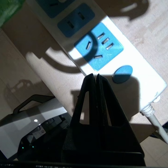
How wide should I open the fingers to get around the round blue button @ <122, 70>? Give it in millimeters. 13 mm.
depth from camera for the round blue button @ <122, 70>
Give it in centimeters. 13 cm.
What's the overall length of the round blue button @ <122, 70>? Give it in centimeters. 2 cm.
